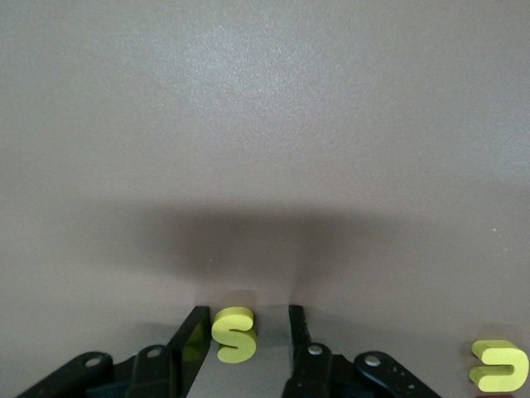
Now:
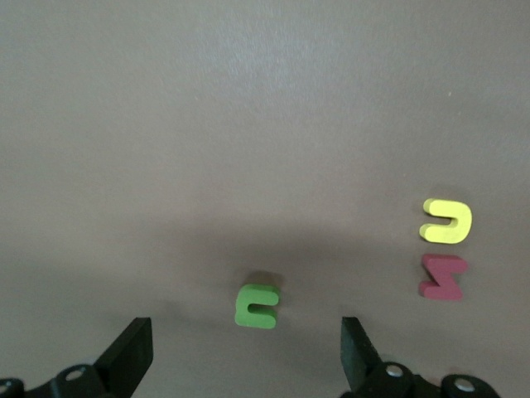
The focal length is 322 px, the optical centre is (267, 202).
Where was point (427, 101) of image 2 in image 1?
[470, 243]
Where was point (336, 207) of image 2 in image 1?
hidden
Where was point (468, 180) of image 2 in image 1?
[518, 320]
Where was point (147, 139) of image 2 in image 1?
[153, 311]
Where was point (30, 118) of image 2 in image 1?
[7, 299]
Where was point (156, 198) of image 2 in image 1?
hidden
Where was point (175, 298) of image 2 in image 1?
out of view
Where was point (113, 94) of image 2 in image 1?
[108, 265]
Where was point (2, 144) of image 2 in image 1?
out of view
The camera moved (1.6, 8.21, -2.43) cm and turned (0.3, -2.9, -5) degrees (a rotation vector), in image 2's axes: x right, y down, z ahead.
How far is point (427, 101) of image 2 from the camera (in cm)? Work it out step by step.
Match in image 1: (470, 243)
Lens distortion: small
With the camera's turn undone = (470, 243) rotated by (-0.3, 2.9, 5) degrees = (489, 265)
Shift in y = 265 - 101 = 164 px
Pixels from centre = 265 - 202 = 63 px
Depth = (focal length * move down - pixels from centre * move ahead) / shift = (322 * 8.21 - 63 * (-2.43)) / 164 = (2643.62 - (-153.09)) / 164 = 2796.71 / 164 = 17.1 cm
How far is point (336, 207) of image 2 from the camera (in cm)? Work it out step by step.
Match in image 1: hidden, so can't triangulate
Depth by eye ~ 17.9 cm
